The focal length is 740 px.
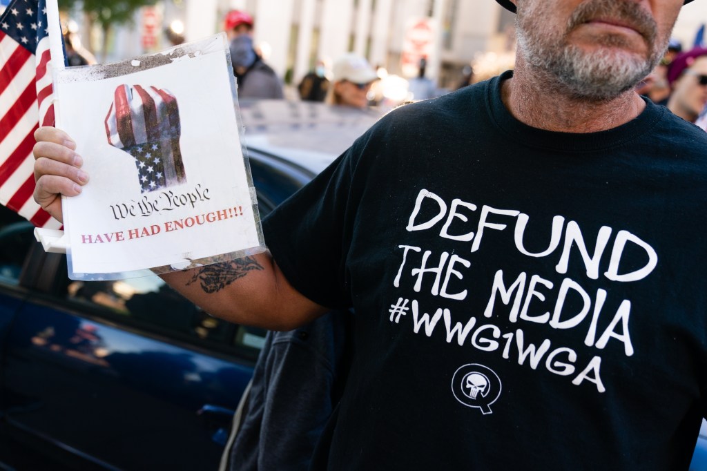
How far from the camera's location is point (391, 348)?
4.56ft

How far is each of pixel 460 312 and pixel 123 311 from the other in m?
1.61

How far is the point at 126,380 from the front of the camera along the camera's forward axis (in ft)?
7.93

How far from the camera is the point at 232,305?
167 centimetres

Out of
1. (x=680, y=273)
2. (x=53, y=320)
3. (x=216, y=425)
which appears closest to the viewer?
(x=680, y=273)

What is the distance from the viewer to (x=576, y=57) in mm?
1269

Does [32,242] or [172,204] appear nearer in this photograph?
[172,204]

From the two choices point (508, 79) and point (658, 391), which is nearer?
point (658, 391)

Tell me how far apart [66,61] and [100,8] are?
21.5 meters

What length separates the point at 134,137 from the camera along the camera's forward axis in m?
1.46

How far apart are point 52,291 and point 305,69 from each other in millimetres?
30422

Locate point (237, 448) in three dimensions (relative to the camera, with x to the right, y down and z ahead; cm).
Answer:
(-31, 56, 195)

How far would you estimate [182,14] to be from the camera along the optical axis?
96.6ft

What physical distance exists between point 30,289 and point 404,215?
6.23 feet

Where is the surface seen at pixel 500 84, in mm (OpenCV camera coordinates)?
(307, -315, 1539)

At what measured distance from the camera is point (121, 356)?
246 centimetres

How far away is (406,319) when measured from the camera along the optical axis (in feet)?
4.51

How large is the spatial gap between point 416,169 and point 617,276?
0.43 metres

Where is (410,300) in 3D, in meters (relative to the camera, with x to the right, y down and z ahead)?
(0.11, 0.12, 1.38)

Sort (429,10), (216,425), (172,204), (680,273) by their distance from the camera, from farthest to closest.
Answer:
(429,10) > (216,425) > (172,204) > (680,273)

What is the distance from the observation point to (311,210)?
1652 millimetres

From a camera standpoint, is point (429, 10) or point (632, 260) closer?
point (632, 260)

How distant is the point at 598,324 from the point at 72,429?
77.3 inches
